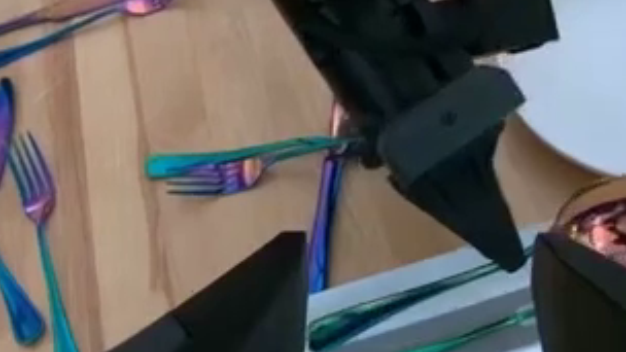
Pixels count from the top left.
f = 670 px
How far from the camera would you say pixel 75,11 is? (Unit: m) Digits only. 0.585
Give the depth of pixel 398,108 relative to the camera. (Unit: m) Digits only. 0.290
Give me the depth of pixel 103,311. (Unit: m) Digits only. 0.442
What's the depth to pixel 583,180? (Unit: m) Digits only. 0.418
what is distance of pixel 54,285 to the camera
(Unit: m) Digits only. 0.456
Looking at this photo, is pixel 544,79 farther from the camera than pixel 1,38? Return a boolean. false
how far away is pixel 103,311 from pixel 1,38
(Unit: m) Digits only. 0.285
